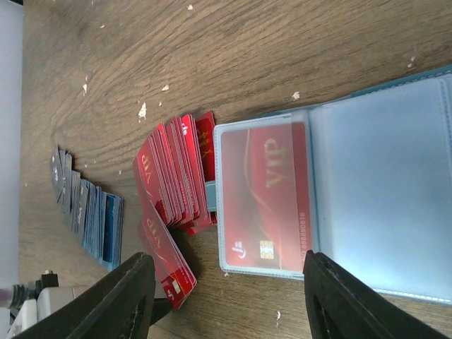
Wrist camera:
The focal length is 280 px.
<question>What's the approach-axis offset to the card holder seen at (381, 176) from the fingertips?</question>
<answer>45 millimeters</answer>
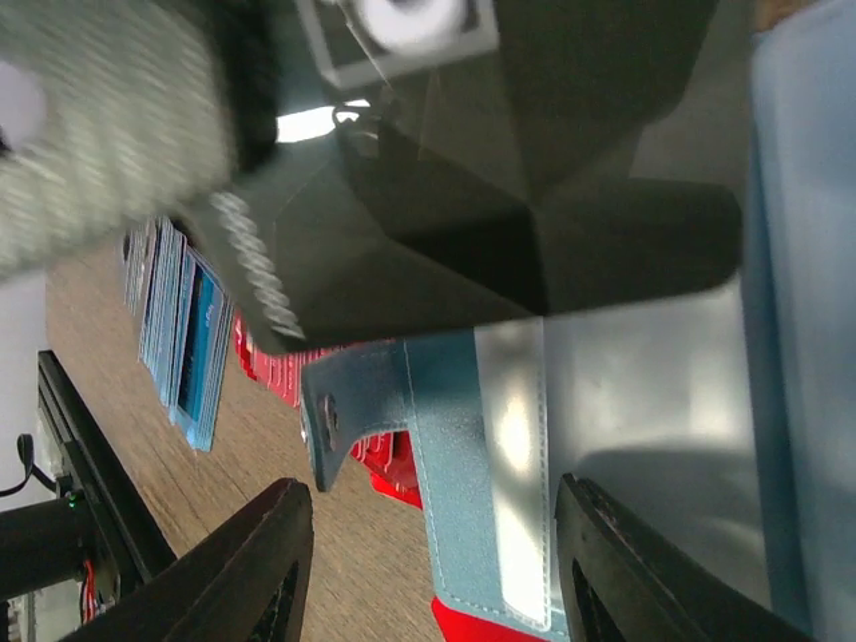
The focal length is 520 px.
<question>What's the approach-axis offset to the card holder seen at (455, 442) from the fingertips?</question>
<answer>19 millimeters</answer>
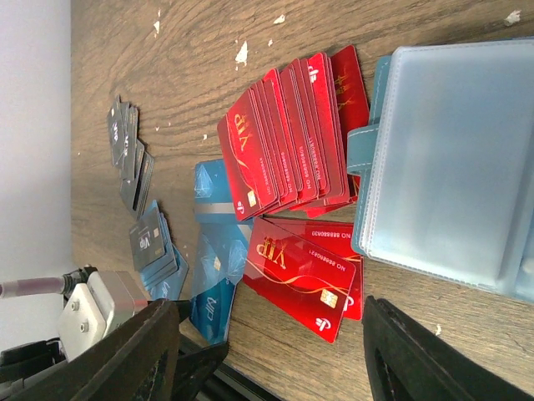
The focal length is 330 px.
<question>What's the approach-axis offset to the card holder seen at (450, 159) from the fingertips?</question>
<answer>57 millimeters</answer>
